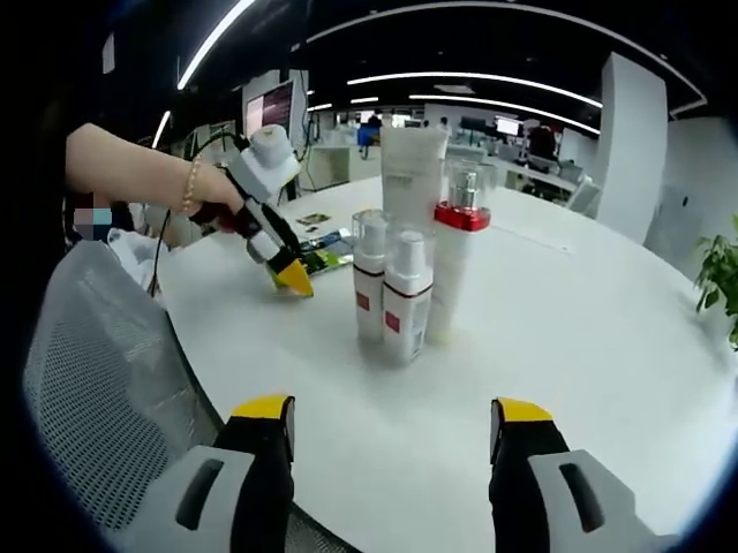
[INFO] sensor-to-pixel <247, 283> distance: 0.310 metres.
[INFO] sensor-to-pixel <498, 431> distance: 0.077 metres.
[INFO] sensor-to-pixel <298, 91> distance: 0.494 metres.
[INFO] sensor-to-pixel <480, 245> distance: 0.415 metres.
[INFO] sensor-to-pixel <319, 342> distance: 0.230 metres.
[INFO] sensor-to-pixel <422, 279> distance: 0.160 metres.
